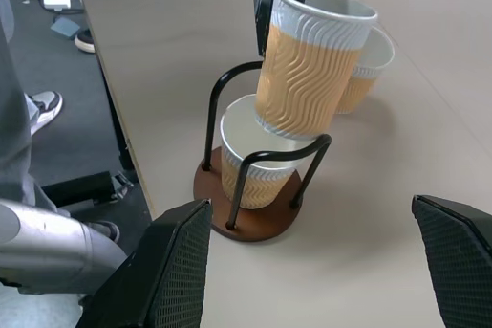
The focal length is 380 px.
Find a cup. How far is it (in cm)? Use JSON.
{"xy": [318, 35], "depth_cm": 20.3}
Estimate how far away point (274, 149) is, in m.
0.274
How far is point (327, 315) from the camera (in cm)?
31.2
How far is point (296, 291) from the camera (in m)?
0.317
